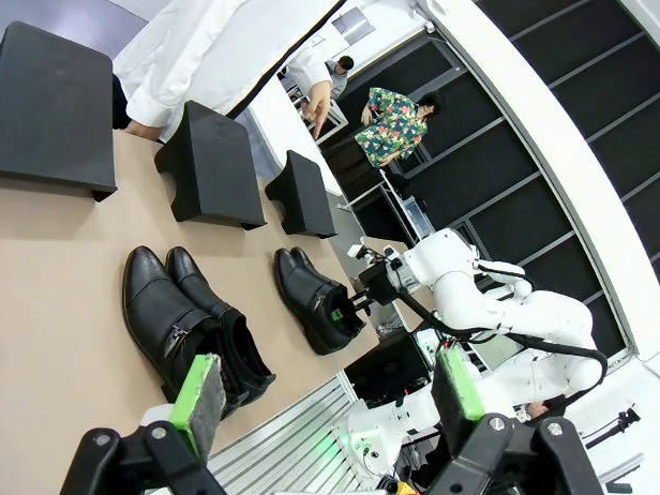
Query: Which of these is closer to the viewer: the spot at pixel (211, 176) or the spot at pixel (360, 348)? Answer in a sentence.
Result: Of the spot at pixel (211, 176) and the spot at pixel (360, 348), the lower depth value goes to the spot at pixel (211, 176).
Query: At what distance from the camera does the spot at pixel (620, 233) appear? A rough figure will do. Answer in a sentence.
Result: The distance from the camera to the spot at pixel (620, 233) is 334 centimetres.
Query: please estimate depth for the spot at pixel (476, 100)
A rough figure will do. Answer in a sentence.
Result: The camera sees the spot at pixel (476, 100) at a depth of 436 centimetres.
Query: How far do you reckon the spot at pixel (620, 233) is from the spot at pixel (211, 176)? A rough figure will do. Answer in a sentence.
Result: From the spot at pixel (620, 233) to the spot at pixel (211, 176) it is 425 centimetres.
